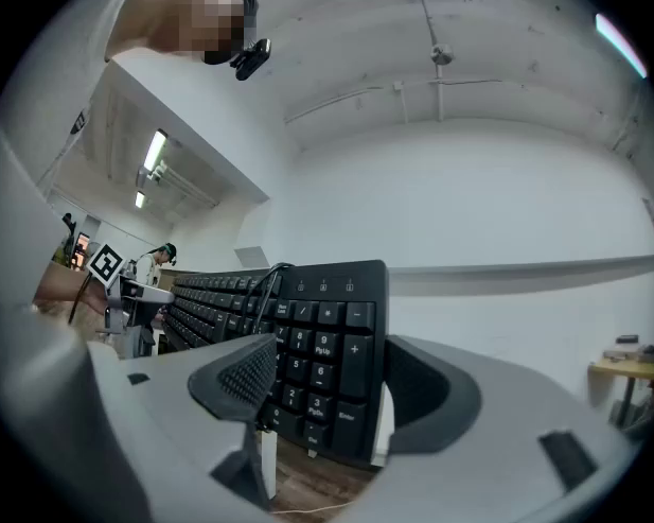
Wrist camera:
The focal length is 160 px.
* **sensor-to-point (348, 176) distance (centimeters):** 126
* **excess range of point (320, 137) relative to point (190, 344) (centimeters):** 148
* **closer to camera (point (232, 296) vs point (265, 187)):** point (232, 296)
